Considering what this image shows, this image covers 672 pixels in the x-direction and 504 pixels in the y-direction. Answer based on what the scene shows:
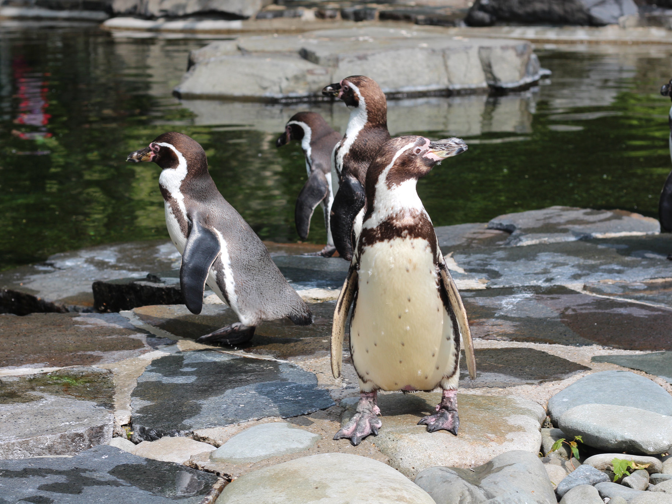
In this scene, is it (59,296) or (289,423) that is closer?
(289,423)

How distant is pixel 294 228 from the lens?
14520mm

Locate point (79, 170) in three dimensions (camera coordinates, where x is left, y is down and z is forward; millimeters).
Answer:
(3129, -996, 19034)

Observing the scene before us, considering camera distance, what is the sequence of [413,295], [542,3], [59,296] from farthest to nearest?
[542,3] > [59,296] > [413,295]

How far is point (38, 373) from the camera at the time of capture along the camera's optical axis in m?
6.36

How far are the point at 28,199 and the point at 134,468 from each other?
11855 mm

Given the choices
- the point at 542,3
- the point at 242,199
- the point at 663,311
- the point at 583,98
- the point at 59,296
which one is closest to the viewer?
the point at 663,311

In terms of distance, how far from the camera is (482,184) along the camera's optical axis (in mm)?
17250

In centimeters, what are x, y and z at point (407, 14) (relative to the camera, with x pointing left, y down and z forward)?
(-231, -774, 5087)

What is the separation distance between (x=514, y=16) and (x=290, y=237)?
118 ft

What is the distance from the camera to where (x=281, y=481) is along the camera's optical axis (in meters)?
4.46

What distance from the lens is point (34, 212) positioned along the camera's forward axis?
1555 centimetres

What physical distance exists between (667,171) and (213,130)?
7.62m

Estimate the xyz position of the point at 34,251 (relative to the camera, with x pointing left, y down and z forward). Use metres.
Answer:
(2.61, -0.01, 13.49)

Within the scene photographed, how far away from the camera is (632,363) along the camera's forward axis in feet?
20.9

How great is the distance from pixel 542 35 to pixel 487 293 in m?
38.8

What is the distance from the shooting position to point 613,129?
22.9 meters

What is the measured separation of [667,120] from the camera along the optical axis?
24439 mm

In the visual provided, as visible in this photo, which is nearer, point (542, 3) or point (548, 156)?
point (548, 156)

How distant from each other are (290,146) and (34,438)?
55.7 feet

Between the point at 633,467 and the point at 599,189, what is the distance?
1191 centimetres

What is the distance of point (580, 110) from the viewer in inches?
1020

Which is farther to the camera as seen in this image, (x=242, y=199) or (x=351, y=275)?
(x=242, y=199)
